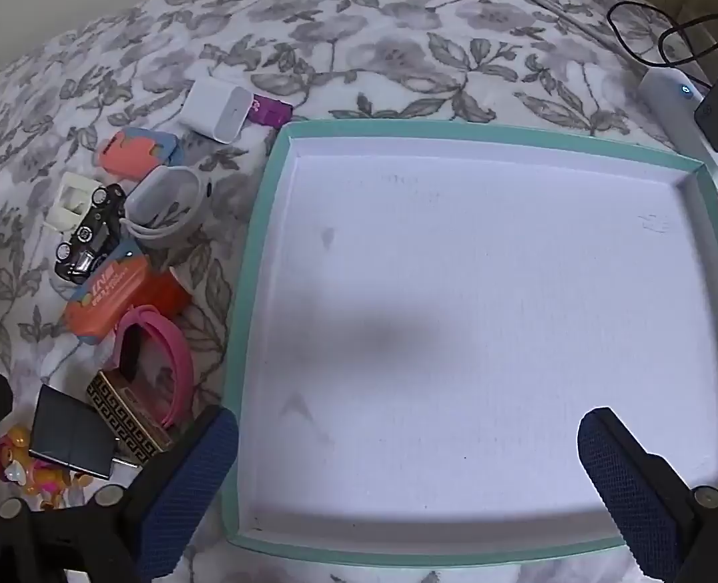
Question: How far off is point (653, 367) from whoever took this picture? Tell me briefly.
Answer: Close to 18.7 cm.

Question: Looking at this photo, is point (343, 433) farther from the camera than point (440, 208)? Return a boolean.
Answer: False

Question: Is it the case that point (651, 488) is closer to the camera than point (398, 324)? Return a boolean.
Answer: True

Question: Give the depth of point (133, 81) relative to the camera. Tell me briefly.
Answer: 32.2 cm.

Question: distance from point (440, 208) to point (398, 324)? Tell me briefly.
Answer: Close to 7.5 cm.

